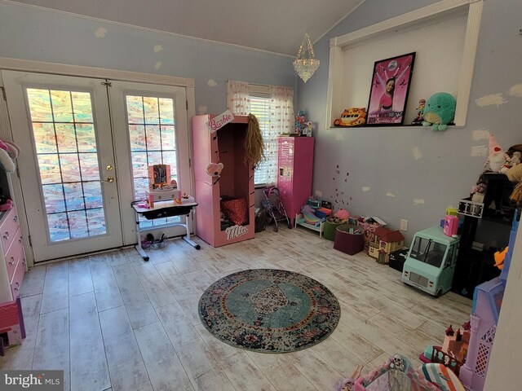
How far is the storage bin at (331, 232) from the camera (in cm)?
400.0
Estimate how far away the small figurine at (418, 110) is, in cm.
318.8
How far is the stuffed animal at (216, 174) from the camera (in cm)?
350.0
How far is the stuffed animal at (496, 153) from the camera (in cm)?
239.6
